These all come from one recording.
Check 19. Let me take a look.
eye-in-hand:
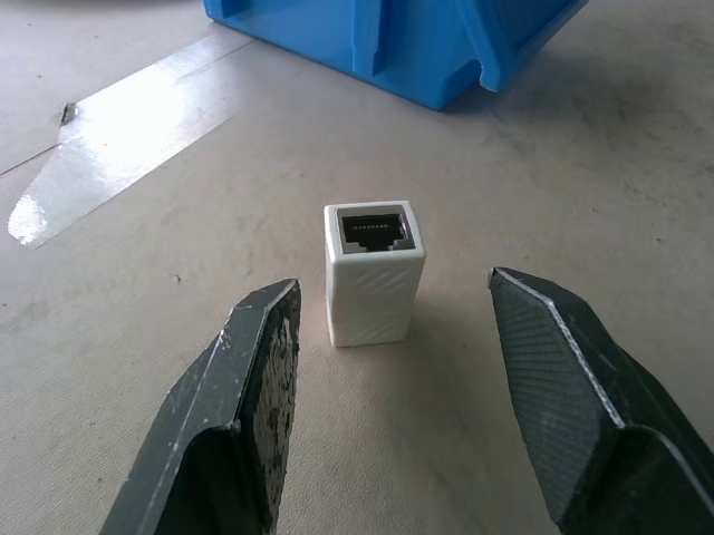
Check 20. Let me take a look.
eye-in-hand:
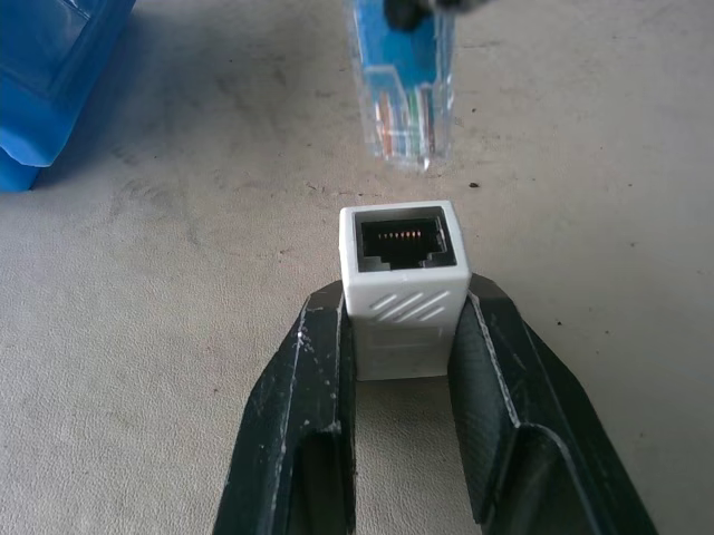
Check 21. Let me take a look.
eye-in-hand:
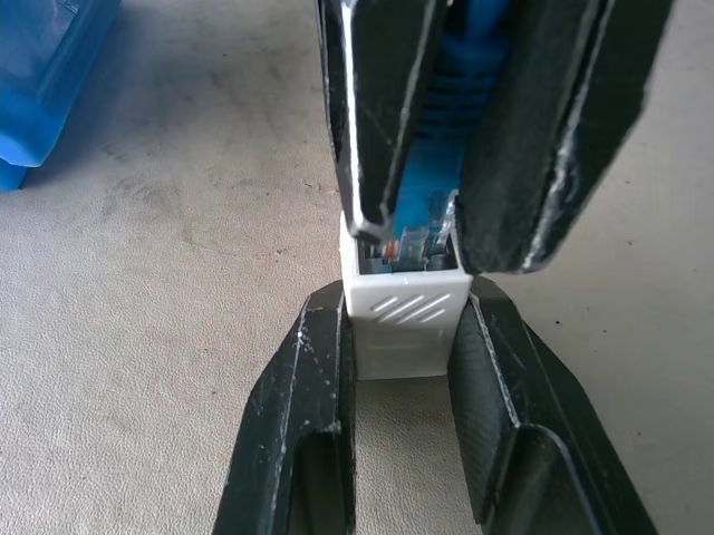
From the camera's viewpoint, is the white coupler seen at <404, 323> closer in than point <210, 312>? yes
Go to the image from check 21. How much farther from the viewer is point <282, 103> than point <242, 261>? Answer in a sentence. Point <282, 103> sits 2.9 centimeters further back.
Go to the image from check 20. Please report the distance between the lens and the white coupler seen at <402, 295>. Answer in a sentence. I'd say 7.1 centimeters.
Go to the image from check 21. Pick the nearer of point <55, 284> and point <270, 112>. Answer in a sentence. I'd say point <55, 284>.
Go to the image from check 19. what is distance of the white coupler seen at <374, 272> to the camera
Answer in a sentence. It's 9.5 centimeters away.
